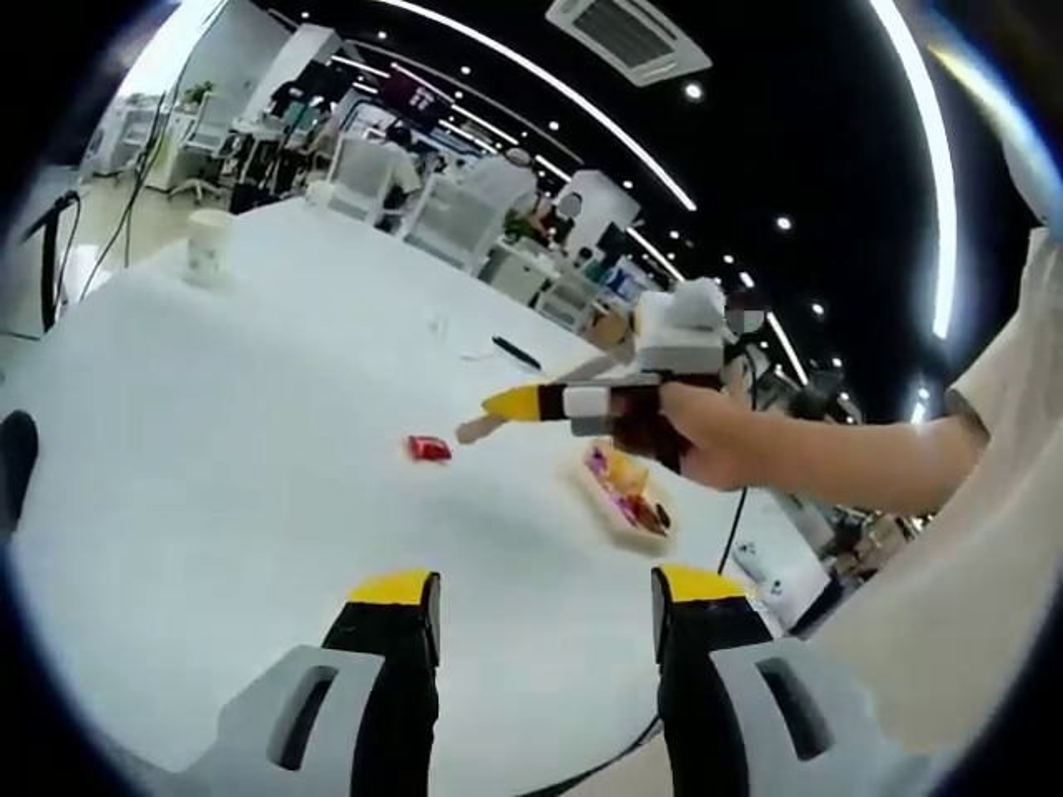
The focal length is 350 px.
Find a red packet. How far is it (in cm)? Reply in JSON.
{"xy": [426, 449], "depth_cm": 33.6}
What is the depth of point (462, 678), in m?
0.184
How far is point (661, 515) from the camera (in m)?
0.502
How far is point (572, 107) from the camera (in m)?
3.450
